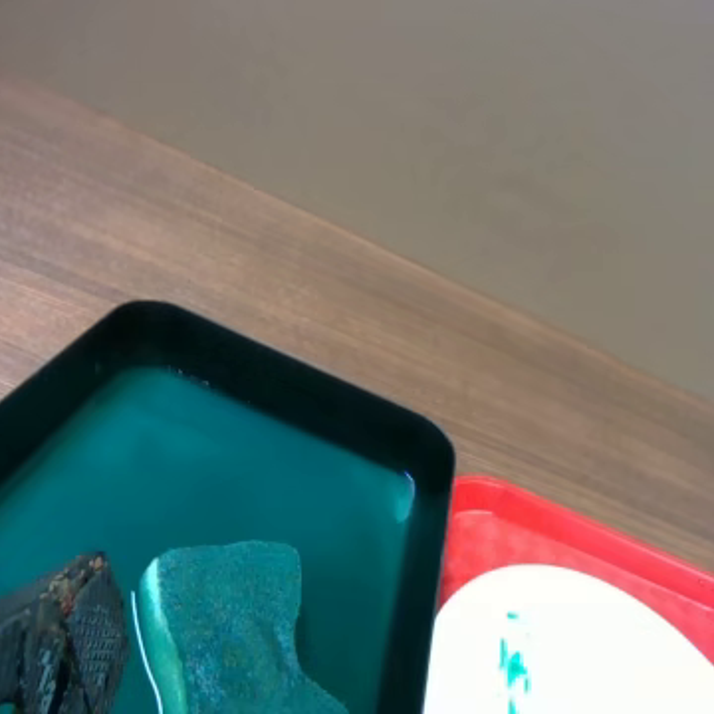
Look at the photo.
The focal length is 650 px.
Hooking the narrower dark green tray @ (x=177, y=439) and towing it leftward across the picture would take it which way, away from the centre or toward the centre?
A: away from the centre
B: toward the centre

A

Would the red tray @ (x=512, y=528) be cut away before the middle if you cropped the photo bit by bit from its left side?
A: yes
B: no

B

